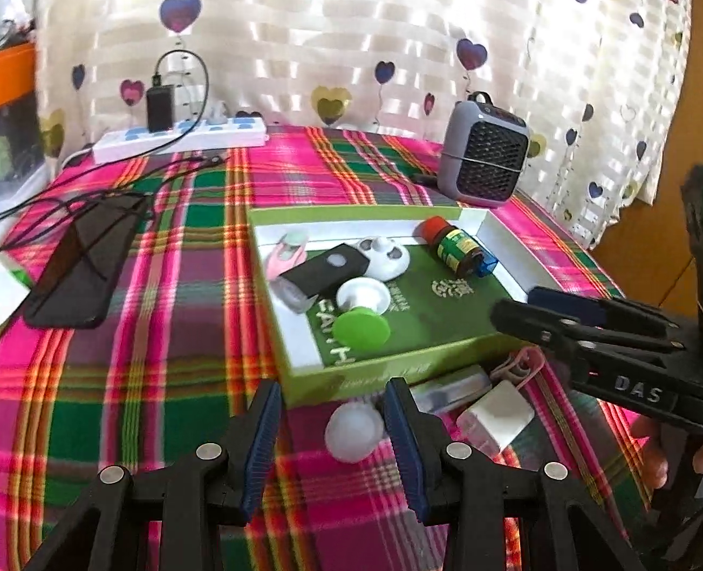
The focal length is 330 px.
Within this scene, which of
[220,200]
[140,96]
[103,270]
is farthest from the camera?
[140,96]

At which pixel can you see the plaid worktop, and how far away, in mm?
(141,366), 161 mm

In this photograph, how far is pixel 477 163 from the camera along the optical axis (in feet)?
1.182

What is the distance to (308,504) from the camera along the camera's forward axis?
13.0cm

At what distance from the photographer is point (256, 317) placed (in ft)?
0.674

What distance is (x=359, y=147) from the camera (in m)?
0.490

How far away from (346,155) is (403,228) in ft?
0.697

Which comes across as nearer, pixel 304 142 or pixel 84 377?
pixel 84 377

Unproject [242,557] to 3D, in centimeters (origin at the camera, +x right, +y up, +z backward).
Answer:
(-4.6, -11.9, -10.4)

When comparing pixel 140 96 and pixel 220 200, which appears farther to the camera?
pixel 140 96

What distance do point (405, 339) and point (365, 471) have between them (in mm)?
93

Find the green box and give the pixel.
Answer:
[309, 366]

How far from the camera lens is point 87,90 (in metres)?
0.335

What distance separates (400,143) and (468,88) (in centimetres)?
20.2

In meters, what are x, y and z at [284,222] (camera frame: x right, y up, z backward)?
(-0.052, 0.049, -0.251)

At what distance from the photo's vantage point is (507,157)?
0.360 metres

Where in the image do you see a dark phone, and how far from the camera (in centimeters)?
(82, 264), 19.5 centimeters

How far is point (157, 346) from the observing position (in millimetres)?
173

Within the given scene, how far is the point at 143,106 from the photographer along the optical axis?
0.406m

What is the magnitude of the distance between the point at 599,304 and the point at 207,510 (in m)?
0.219
